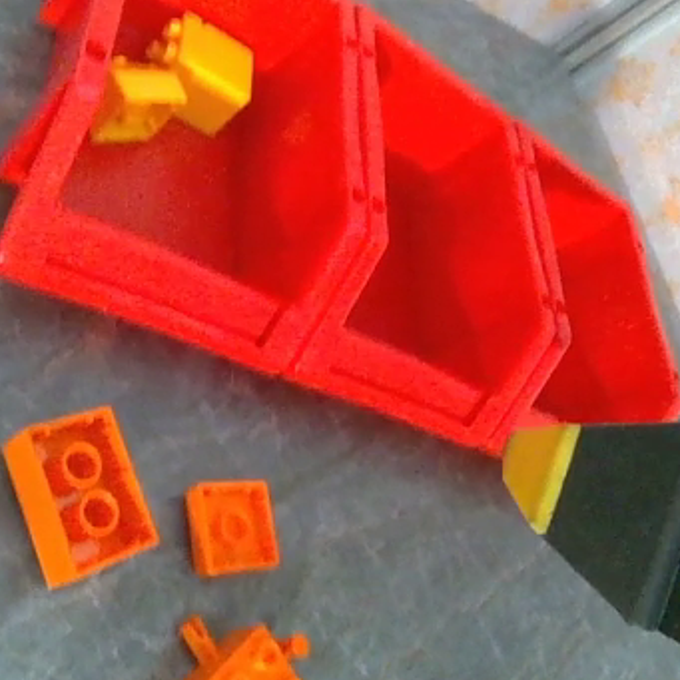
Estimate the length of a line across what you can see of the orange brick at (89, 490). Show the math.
Physical size ≈ 3.5 cm
Edges: (25, 514), (134, 475)
Size in the image = √((134 - 25)² + (514 - 475)²) = 116 px
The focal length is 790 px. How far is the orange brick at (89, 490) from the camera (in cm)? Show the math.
Depth = focal length · physical size / size in the image = 790 · 3.5 / 116 = 23.8 cm
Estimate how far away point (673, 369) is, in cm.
43.2
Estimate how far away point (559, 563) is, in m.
0.428
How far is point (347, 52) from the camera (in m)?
0.345
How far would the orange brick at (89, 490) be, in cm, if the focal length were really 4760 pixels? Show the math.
Depth = focal length · physical size / size in the image = 4760 · 3.5 / 116 = 143.6 cm
